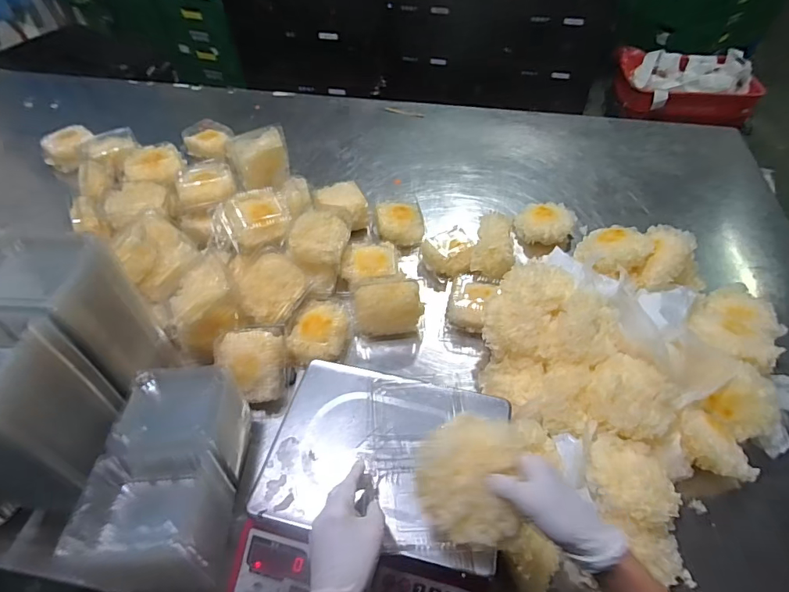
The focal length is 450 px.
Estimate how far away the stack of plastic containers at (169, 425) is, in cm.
61.6
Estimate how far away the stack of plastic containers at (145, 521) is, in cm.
54.6
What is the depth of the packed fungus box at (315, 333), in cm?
80.1
